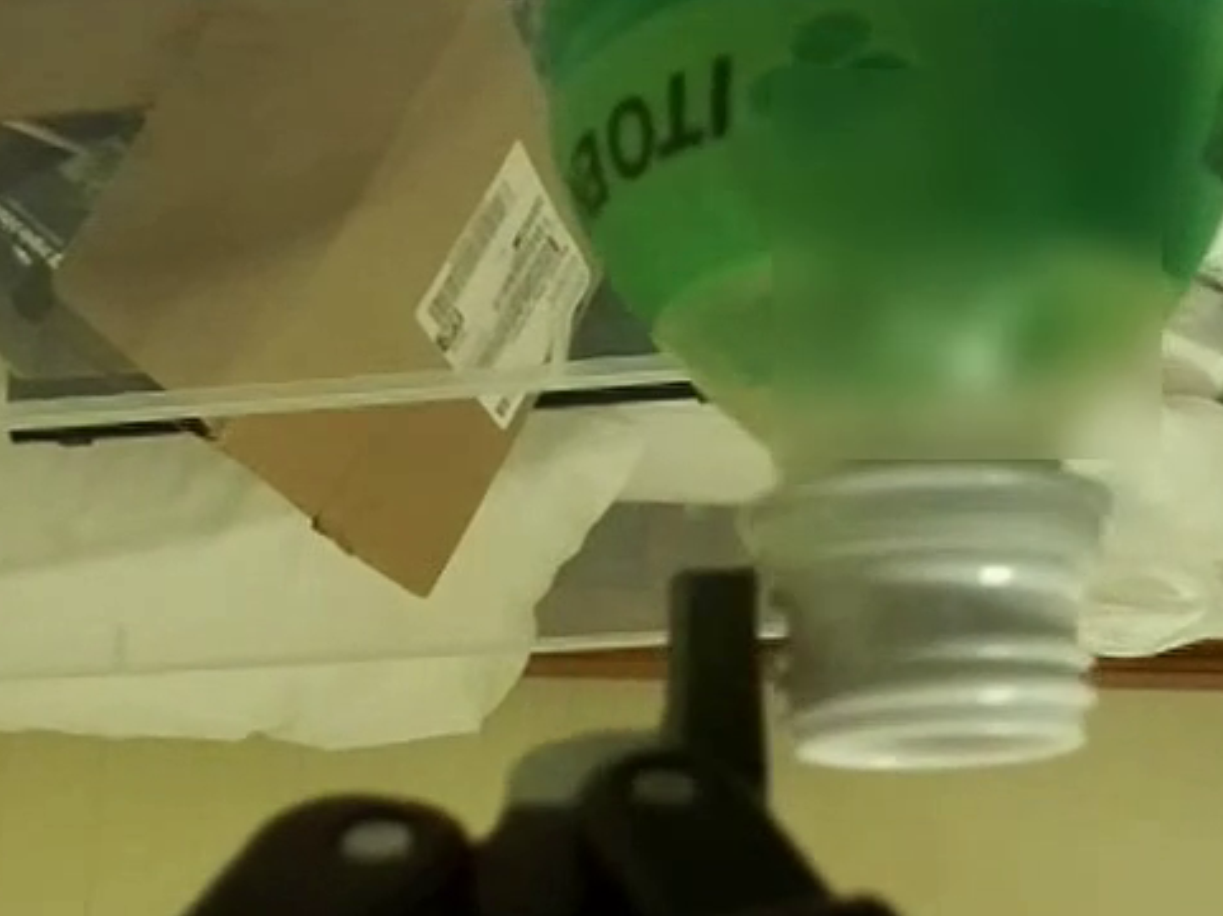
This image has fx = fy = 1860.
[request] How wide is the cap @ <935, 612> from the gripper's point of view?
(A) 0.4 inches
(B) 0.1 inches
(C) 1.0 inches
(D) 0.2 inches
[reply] C
